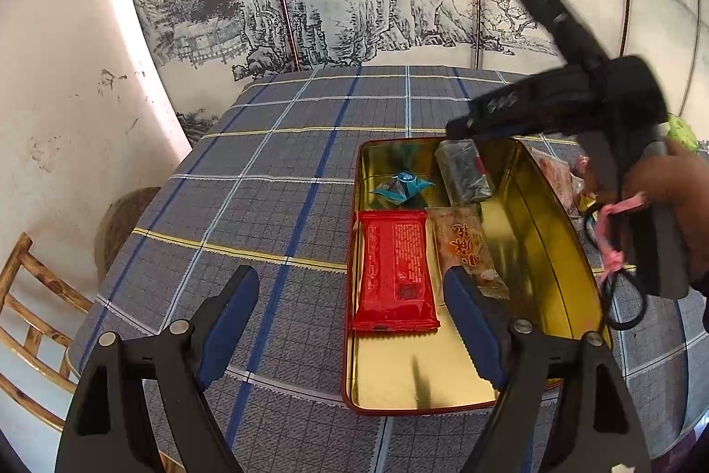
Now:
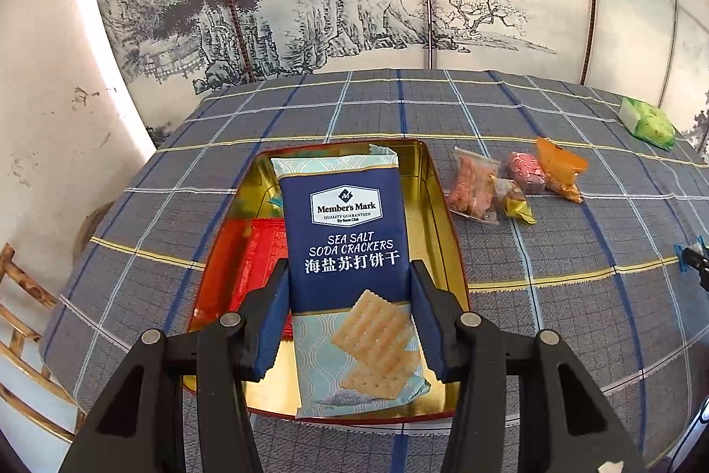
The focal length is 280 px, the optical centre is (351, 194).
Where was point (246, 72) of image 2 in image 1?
[291, 60]
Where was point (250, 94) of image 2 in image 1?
[303, 82]
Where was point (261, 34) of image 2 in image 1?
[310, 22]
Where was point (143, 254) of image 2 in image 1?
[213, 249]
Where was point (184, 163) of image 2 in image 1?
[246, 149]
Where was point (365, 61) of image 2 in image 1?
[416, 56]
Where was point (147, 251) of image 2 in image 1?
[219, 246]
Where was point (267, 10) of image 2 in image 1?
out of view
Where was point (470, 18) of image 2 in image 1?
[516, 22]
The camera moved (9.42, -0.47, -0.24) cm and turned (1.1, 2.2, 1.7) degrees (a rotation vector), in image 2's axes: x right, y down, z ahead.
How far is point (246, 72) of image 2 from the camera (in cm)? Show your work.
Same point in image 1: (291, 60)
Lens distortion: too large to triangulate
Estimated depth ≈ 69.6 cm
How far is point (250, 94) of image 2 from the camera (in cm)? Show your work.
Same point in image 1: (303, 82)
Lens distortion: too large to triangulate
Estimated depth ≈ 56.4 cm
